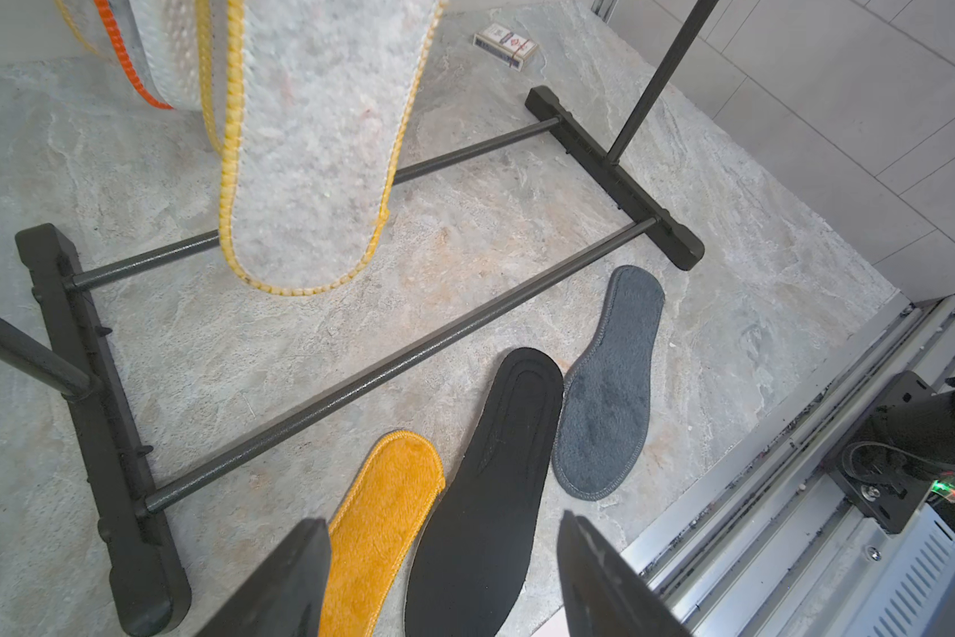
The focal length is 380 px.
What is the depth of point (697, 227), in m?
0.505
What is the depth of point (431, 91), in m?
0.528
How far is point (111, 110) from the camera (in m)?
0.396
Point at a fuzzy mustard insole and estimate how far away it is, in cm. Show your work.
Pixel: (399, 484)
Edge pixels: (334, 517), (407, 553)
Span in pixels = sqrt((407 - 334)^2 + (553 - 517)^2) = 81 px
Physical span: about 5.6 cm
Distance from the camera = focal length * physical span / span in pixels = 380 * 5.6 / 81 = 26.3 cm
